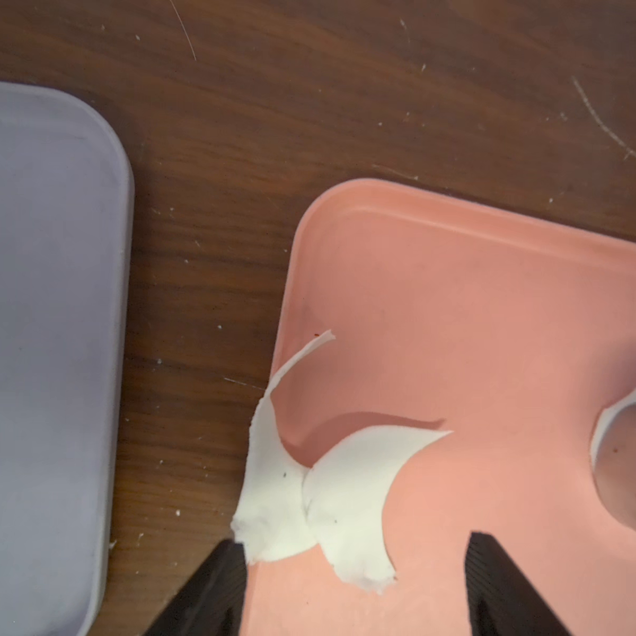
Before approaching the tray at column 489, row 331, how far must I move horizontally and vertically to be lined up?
Jog 7.5 cm right and 1.1 cm up.
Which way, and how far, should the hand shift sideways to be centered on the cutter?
About 13.6 cm right, I think.
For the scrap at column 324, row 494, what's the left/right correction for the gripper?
0.6 cm left or so.
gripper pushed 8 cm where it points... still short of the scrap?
no
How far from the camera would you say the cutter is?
Roughly 16.3 cm from the viewpoint.
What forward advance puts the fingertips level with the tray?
9.7 cm ahead.
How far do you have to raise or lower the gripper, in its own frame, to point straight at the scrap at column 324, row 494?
It's 3.8 cm down.
